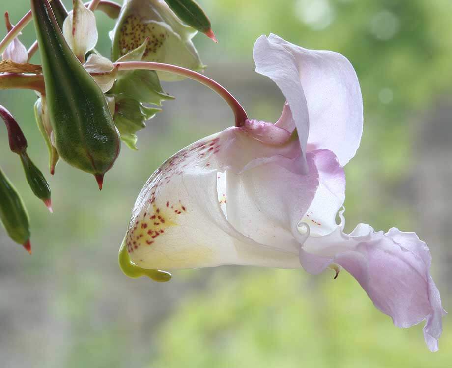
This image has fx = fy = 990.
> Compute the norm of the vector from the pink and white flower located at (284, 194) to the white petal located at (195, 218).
10 millimeters
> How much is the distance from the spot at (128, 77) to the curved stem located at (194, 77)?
15 millimeters
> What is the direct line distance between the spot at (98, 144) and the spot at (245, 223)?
20 millimeters
